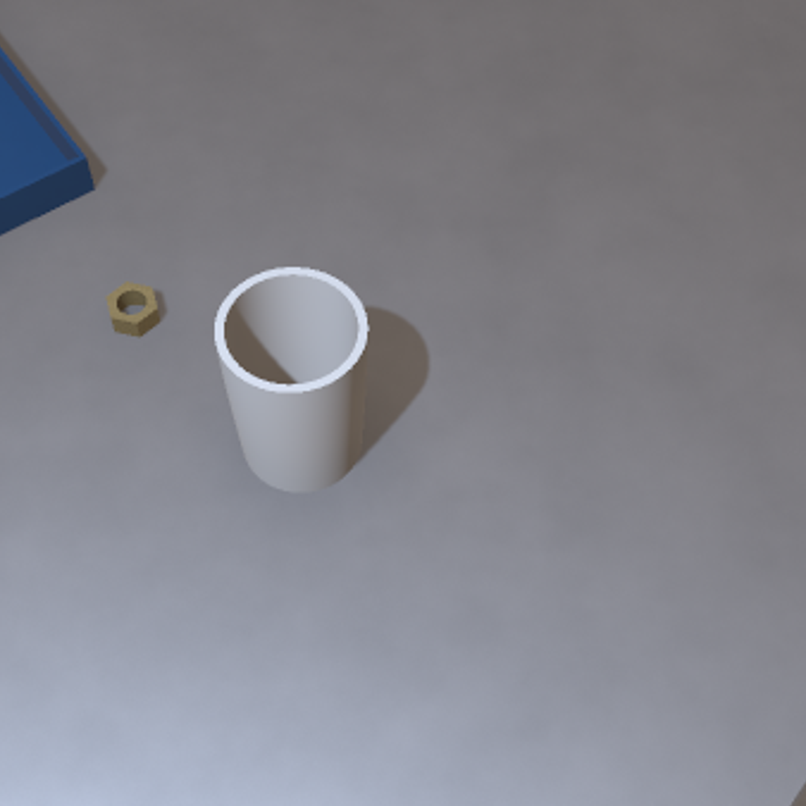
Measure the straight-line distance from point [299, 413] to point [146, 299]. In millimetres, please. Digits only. 166
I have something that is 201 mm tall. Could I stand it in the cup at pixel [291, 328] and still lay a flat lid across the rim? No.
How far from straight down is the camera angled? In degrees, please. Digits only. 32
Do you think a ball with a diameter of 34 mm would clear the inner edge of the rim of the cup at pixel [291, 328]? Yes.
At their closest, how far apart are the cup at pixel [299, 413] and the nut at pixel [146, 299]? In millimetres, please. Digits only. 79
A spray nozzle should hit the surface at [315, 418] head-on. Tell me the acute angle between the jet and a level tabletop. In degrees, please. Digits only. 2
